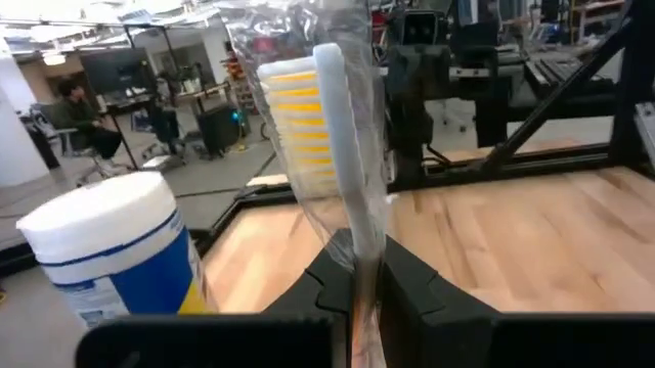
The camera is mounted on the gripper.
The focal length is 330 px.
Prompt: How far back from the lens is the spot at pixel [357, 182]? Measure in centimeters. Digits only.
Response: 7.9

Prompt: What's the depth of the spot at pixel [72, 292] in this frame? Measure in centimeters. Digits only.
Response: 25.9

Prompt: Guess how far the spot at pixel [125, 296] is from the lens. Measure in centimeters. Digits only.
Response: 26.6

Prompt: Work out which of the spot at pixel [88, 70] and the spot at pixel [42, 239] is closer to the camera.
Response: spot at pixel [42, 239]

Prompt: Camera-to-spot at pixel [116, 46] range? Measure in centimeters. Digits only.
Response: 379.7

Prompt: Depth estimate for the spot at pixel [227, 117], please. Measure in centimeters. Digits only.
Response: 418.4

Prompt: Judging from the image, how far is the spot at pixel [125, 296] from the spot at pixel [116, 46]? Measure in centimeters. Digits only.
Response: 456.0

